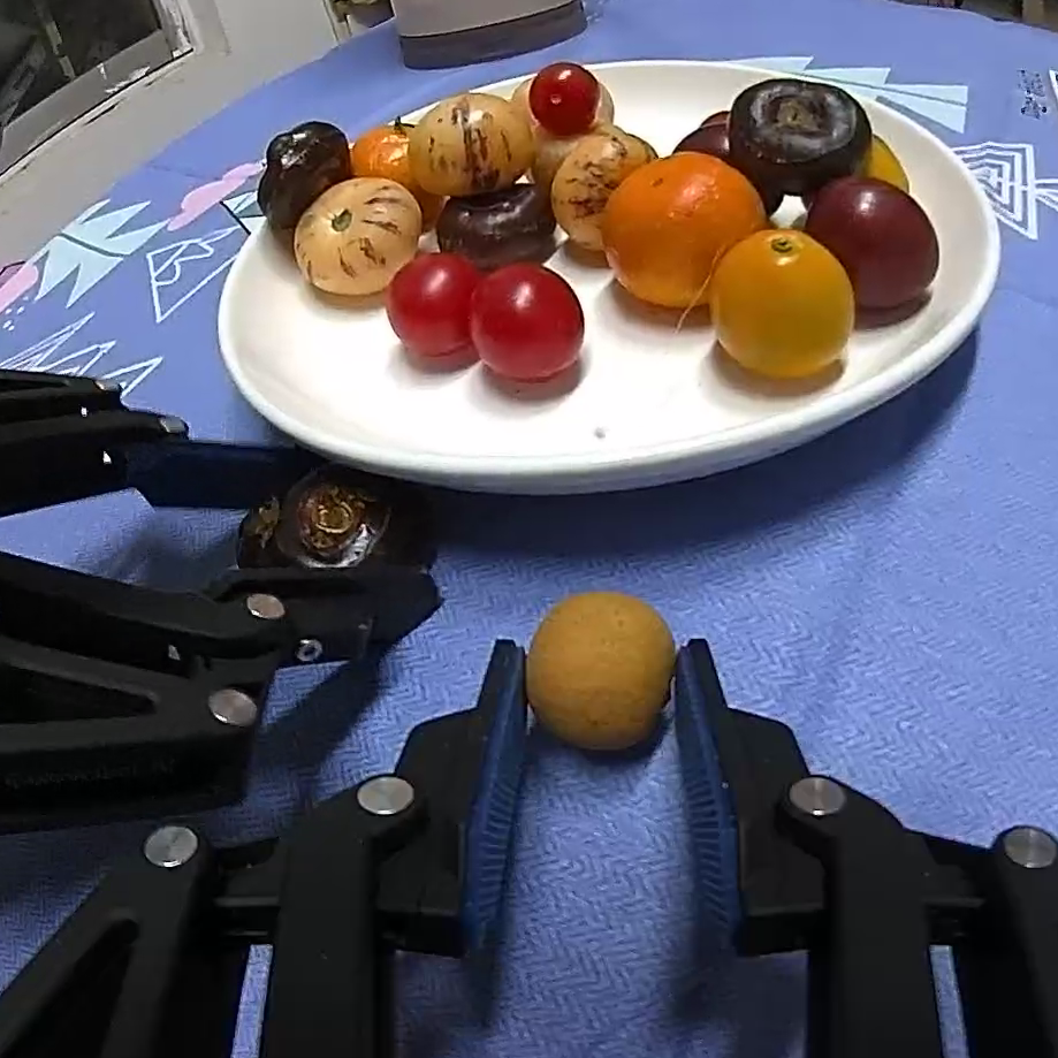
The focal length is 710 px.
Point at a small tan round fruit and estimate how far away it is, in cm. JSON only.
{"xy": [598, 668], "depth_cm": 11.4}
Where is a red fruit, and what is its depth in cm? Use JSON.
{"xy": [527, 314], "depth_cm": 17.5}
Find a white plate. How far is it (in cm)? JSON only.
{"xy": [655, 409], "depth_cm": 18.2}
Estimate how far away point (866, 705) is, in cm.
13.1
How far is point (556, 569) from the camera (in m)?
0.163
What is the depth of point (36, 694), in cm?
7.2
